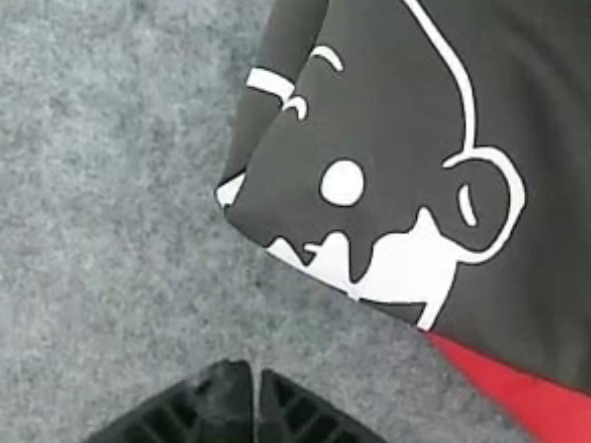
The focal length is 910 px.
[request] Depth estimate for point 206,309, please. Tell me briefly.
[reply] The range from the camera to point 206,309 is 0.260 meters.
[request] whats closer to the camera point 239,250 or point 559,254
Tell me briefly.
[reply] Of point 239,250 and point 559,254, the camera is closer to point 559,254.
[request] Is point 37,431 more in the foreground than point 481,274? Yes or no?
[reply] No.
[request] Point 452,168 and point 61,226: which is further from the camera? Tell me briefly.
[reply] Measured from the camera, the farther of point 452,168 and point 61,226 is point 61,226.
